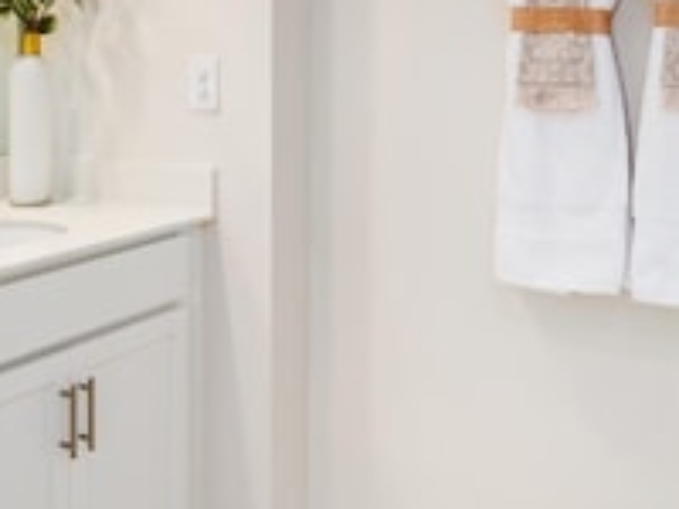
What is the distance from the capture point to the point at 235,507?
7.47 feet

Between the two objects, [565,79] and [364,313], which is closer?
[565,79]

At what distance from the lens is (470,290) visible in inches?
86.1

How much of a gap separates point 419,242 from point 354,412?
0.41 m

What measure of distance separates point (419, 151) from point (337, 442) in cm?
68

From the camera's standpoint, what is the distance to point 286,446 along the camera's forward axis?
2.30 metres

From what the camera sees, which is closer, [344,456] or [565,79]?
[565,79]

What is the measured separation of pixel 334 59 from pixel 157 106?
1.31 feet

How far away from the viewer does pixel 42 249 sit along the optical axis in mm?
1752

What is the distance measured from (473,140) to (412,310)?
0.38 metres

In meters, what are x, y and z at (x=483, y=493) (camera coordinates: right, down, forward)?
(0.28, 0.48, 2.23)

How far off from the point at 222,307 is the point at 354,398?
1.18 ft

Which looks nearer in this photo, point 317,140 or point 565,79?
point 565,79

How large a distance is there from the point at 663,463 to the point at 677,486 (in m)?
0.05

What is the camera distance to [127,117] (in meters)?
2.31

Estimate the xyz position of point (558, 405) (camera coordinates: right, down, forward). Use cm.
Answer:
(41, 29, 214)

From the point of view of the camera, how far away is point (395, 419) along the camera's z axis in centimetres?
230

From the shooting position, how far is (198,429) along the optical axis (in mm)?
2247

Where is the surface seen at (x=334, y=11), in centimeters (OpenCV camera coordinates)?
(-2, -52, 226)

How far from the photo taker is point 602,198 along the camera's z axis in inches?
77.3

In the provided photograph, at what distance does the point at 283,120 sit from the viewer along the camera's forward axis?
219cm
